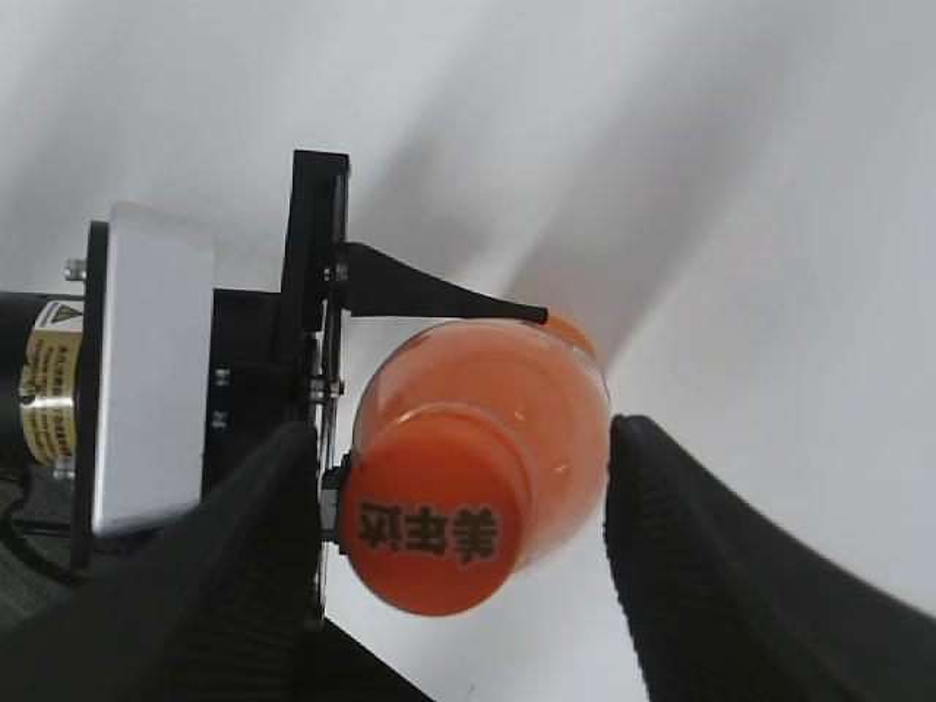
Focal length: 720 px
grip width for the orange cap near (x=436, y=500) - 2.9 centimeters
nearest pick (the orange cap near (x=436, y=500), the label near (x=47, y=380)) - the orange cap
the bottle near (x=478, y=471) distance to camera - 11.1 centimeters
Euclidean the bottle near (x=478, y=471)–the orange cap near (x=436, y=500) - 0.8 centimeters
